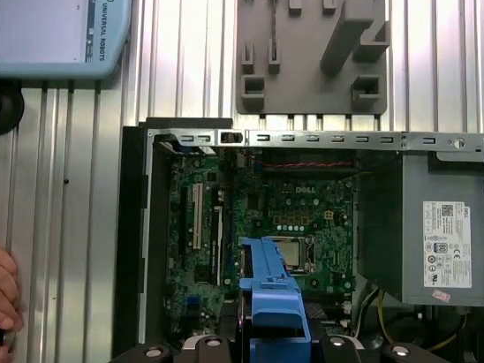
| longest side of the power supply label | 78 mm |
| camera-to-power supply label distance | 315 mm |
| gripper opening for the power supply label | 41 mm |
